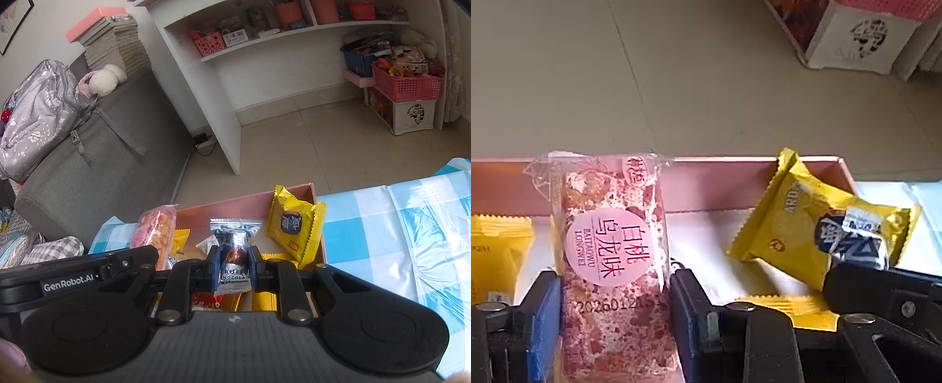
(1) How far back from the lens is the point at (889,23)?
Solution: 102.1 centimetres
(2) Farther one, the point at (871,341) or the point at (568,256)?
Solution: the point at (568,256)
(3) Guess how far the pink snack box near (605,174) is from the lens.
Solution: 15.9 centimetres
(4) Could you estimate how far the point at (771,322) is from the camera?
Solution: 10.1 centimetres
